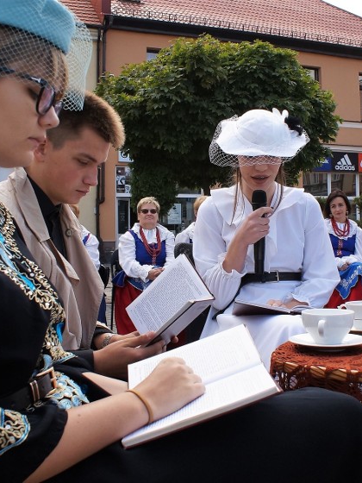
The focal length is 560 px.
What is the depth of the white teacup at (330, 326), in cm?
191.8
